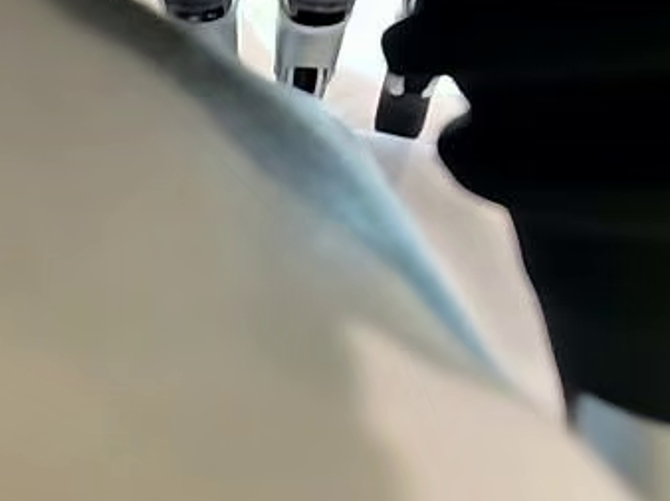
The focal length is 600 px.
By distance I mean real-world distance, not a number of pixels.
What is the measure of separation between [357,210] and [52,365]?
53mm

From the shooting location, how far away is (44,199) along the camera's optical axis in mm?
75

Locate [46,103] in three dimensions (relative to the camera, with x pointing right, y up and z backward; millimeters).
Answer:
(-42, 21, -81)

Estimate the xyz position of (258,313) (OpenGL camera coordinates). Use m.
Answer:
(-0.011, -0.009, -0.082)

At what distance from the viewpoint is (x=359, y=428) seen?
8.2cm

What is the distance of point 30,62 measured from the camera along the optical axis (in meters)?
0.082

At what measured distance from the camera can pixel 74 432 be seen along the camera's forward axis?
0.066m

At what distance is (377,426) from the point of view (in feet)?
0.272

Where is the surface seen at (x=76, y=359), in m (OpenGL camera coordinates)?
(-0.031, -0.013, -0.069)

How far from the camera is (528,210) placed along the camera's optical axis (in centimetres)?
8.2

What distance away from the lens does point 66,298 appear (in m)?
0.072

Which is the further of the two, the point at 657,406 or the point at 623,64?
the point at 657,406

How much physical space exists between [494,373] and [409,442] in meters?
0.021

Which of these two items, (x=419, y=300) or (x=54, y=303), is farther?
(x=419, y=300)

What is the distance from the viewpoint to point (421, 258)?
0.337 ft

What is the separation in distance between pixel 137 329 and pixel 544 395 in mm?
67

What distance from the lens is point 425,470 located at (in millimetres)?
83

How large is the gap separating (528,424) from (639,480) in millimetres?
19

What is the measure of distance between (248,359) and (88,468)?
24mm

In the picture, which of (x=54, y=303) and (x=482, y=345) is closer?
(x=54, y=303)

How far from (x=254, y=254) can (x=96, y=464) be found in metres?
0.035
